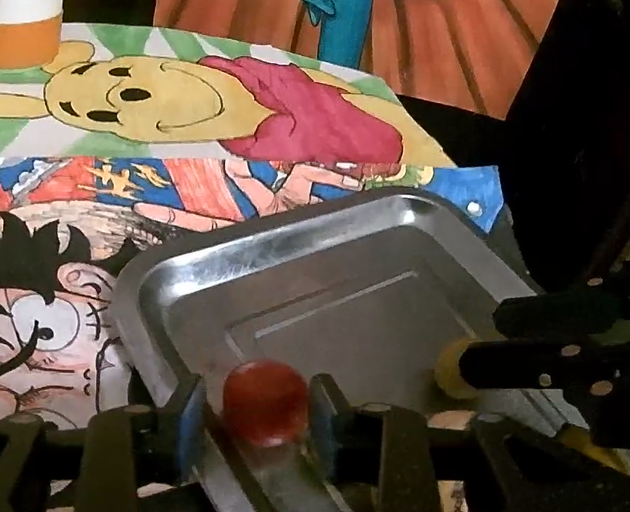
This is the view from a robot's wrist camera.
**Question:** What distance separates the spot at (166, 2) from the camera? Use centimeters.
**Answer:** 61.9 cm.

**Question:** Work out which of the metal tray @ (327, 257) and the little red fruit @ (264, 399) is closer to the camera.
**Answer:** The little red fruit.

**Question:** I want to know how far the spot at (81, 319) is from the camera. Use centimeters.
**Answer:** 19.7 cm.

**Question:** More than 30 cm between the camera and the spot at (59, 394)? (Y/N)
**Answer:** N.

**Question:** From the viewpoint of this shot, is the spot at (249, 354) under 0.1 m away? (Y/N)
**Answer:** N.

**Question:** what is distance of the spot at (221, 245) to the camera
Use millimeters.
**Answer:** 236 mm.

